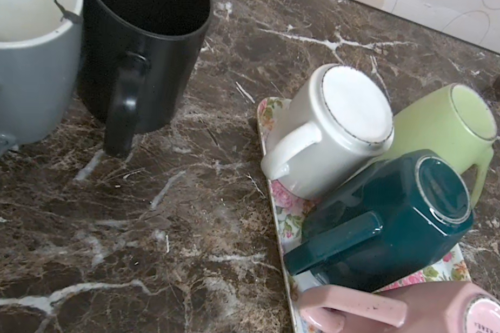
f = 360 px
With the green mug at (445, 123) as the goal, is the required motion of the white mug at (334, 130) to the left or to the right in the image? Right
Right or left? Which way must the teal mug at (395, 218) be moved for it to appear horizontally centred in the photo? Left
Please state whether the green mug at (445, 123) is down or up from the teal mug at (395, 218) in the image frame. Up
